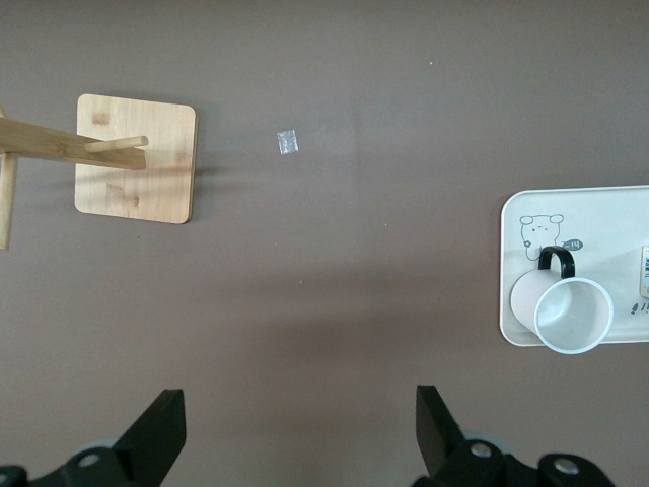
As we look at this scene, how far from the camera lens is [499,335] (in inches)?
22.04

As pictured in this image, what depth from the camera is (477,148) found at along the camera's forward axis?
52.7 cm

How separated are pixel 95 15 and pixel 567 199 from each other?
679 millimetres

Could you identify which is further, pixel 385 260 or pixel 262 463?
pixel 262 463

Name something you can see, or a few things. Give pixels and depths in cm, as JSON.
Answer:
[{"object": "cup", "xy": [567, 309], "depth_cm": 55.2}, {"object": "small scrap", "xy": [288, 142], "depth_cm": 53.2}]

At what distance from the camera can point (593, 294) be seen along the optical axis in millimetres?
499

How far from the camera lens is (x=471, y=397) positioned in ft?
1.877

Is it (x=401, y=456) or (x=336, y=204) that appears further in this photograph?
(x=401, y=456)

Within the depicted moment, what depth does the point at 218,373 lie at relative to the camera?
1.894 ft

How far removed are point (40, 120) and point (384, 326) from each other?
22.01 inches

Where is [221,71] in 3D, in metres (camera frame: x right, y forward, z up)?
(-0.142, 0.523, 0.236)

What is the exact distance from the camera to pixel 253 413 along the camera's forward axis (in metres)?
0.584

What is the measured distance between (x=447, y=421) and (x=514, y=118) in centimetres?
50.7

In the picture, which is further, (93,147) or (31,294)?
(31,294)

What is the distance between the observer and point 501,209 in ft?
1.761

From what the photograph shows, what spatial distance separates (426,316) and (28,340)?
0.586 metres

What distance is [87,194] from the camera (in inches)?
21.23

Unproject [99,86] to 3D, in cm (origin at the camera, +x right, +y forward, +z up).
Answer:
(-31.0, 53.0, 21.9)
